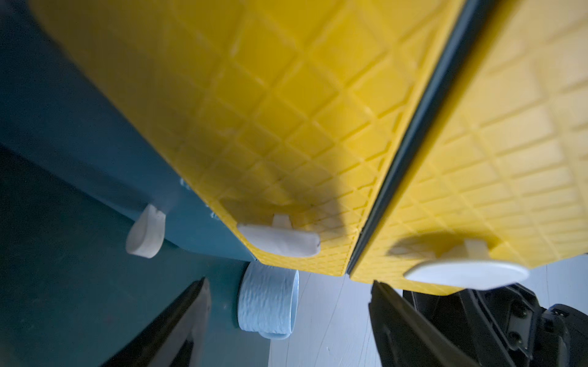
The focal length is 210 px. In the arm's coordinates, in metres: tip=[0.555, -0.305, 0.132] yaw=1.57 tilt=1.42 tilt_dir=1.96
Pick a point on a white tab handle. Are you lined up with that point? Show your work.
White tab handle: pixel (280, 243)
Spot straight below the gripper: (83, 273)
Offset right in the picture: about 0.000 m
Offset up in the picture: about 0.023 m
Picture right, in the arm's axes = (cos(yaw), sin(yaw)) = (cos(1.57), sin(1.57)) = (0.001, 1.000)
Picture up, in the arm's axes = (-sin(yaw), cos(yaw)) = (-1.000, 0.001)
Move = offset right * picture right + offset up * picture up = 0.000 * (0.001, 1.000) + 0.023 * (-1.000, 0.001) = (-0.023, 0.000) m
Target = tip + move = (0.555, -0.305) + (-0.023, 0.000) = (0.532, -0.305) m
Length of the move = sqrt((-0.023)^2 + 0.000^2) = 0.023 m
Lined up (within 0.02 m)? 0.023 >= 0.02, so no
